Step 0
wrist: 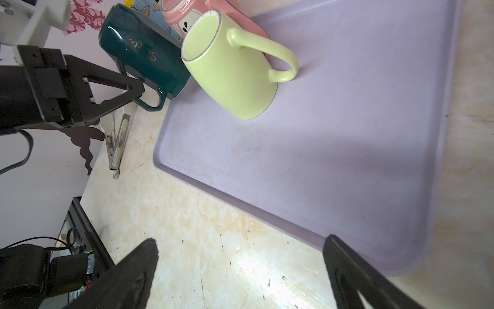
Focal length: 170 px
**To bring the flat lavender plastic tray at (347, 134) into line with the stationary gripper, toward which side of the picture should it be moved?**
Left

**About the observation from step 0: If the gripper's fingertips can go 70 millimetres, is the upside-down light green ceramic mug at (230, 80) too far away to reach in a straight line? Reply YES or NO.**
YES

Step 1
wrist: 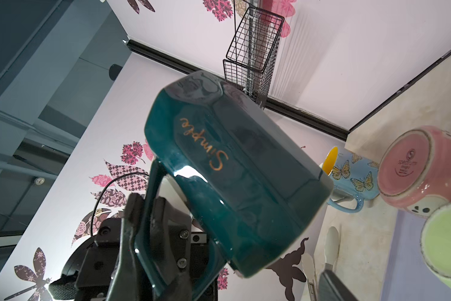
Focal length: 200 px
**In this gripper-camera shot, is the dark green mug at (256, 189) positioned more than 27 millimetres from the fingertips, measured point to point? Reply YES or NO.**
YES

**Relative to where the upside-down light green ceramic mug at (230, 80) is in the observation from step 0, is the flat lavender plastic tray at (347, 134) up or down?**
Down

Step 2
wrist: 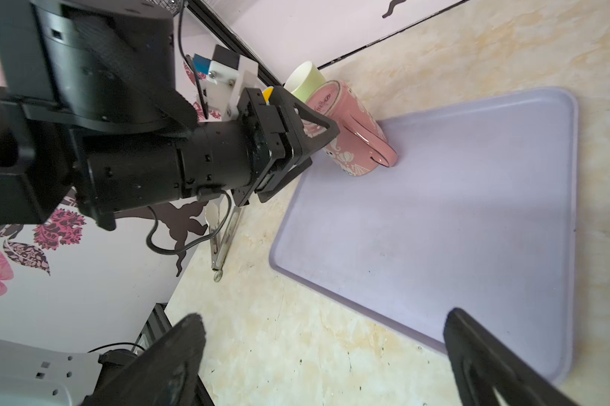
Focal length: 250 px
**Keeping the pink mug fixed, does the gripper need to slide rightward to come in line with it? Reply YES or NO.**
YES

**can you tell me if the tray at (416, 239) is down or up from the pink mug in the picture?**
Down

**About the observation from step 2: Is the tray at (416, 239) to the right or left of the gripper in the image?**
Right

